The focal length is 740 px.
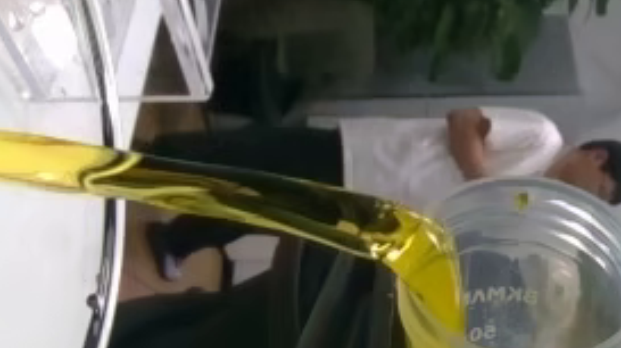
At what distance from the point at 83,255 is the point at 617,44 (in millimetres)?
4143

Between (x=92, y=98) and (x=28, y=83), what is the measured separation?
0.060m

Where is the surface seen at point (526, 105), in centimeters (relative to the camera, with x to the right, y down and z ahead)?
(98.0, -31.3, 329.9)

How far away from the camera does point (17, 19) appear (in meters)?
0.305

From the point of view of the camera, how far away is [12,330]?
0.292 m

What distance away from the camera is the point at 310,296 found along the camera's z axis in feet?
2.291

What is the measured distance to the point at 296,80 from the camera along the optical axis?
2971mm

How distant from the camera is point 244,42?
2701mm

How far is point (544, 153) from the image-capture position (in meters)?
2.045

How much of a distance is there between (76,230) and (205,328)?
0.471 m

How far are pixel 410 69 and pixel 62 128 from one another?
2938 millimetres

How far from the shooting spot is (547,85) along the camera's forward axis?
3.269 metres

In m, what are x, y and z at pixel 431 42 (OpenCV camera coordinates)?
(0.500, -0.534, 3.061)

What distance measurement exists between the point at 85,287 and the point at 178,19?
0.138 meters

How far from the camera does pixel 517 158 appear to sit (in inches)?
80.48

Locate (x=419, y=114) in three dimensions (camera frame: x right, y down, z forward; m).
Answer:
(0.498, -0.263, 3.341)

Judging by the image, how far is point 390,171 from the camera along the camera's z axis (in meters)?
2.171

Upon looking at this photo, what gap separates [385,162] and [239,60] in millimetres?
856
